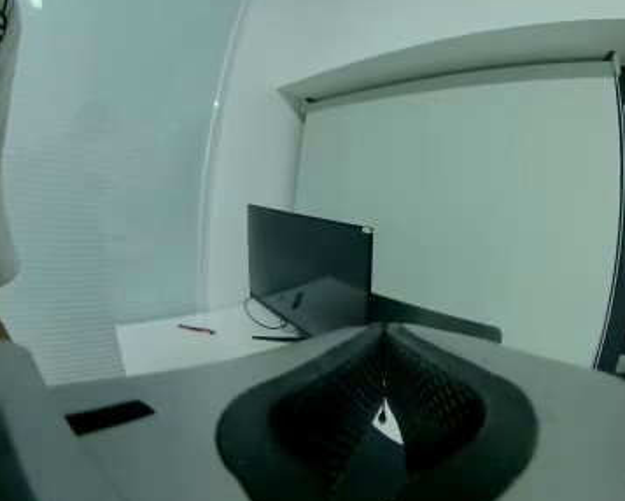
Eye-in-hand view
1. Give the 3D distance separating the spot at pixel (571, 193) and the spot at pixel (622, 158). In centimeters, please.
18.2 cm
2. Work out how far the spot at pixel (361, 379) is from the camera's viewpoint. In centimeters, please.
9.7 cm
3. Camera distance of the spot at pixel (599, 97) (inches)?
14.3 in
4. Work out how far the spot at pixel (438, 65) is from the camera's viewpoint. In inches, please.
26.9 in
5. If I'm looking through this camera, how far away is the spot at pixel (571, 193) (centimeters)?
48.3 cm
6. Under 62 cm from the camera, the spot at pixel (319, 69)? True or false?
false
